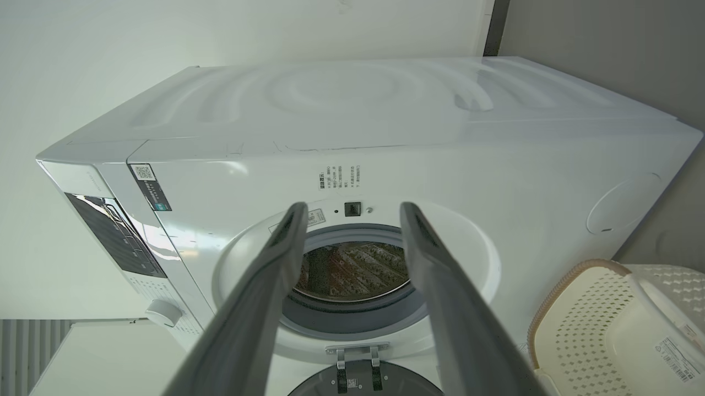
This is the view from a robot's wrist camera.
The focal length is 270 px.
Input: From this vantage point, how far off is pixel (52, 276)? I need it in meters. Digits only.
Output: 1.196
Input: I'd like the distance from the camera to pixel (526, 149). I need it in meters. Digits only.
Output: 0.319
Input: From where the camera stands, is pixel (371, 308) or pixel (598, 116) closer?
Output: pixel (598, 116)
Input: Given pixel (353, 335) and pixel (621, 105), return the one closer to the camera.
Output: pixel (621, 105)
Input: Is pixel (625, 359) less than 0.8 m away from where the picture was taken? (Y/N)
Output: Y
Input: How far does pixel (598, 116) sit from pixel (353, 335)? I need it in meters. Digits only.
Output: 0.583
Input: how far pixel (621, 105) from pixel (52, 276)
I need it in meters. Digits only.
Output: 2.062
